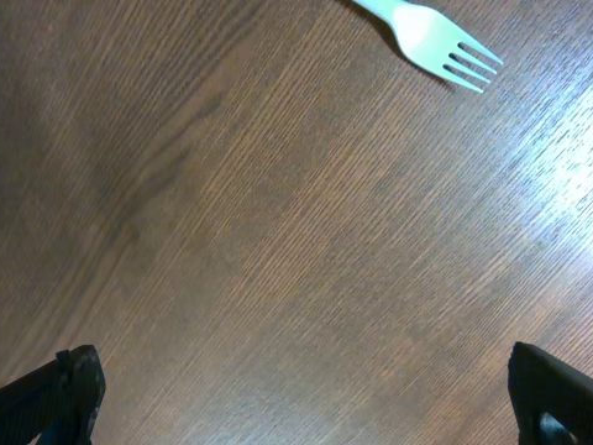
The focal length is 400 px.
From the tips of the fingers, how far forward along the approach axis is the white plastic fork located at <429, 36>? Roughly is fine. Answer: 15 cm
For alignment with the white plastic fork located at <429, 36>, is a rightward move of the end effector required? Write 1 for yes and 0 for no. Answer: 1
